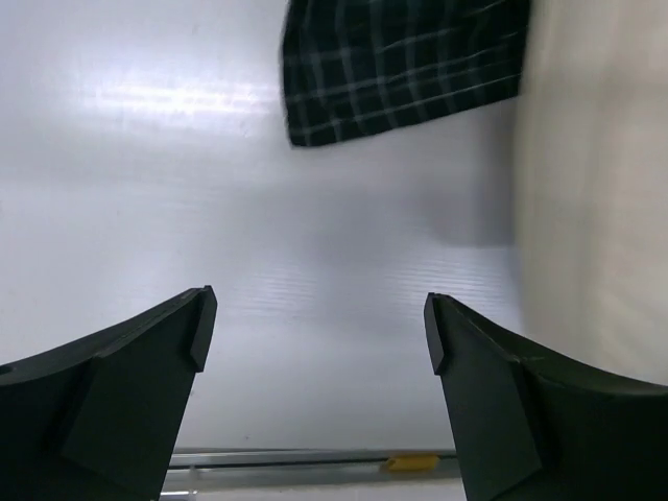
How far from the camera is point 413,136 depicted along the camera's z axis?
0.770ft

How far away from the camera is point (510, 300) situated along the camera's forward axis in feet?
0.897

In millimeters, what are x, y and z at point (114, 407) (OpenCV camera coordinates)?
(-48, 33, 88)

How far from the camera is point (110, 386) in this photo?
8.6 cm

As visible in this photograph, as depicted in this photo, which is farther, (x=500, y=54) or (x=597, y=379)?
(x=500, y=54)

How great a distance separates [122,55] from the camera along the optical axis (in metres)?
0.210

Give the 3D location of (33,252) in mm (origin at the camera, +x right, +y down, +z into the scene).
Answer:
(-177, -1, 236)

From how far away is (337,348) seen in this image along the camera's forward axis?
27.3 centimetres

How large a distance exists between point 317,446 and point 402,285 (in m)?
0.136

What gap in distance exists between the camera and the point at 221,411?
279 millimetres

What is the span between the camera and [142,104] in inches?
8.56

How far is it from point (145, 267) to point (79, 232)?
4.2cm

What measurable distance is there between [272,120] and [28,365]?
178 mm

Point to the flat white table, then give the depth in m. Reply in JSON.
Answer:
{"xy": [210, 209], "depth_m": 0.238}

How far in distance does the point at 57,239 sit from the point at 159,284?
2.45 inches

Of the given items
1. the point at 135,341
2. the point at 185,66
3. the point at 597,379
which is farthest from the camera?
the point at 185,66

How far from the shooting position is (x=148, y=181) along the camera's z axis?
9.05 inches

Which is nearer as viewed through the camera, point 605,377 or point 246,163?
point 605,377
